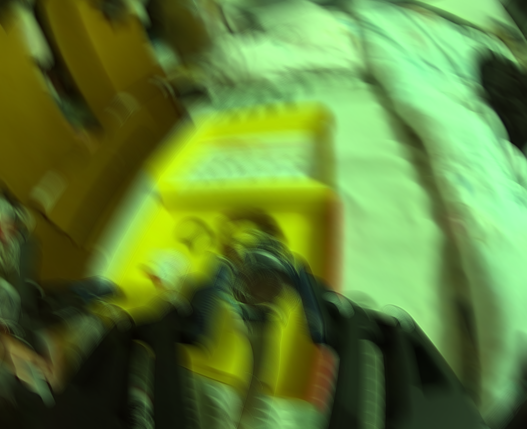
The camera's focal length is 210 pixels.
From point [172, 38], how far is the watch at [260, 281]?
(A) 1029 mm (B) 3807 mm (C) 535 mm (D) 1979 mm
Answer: D
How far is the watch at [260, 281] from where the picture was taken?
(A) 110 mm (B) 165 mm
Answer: A
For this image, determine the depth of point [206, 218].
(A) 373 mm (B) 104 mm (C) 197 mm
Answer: A
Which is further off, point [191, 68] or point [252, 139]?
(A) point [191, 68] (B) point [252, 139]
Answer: A
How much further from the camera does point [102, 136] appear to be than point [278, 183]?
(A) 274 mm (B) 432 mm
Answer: B
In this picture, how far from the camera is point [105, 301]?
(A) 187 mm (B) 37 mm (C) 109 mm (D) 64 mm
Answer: A
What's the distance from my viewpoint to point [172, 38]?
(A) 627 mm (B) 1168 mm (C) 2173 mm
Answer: B
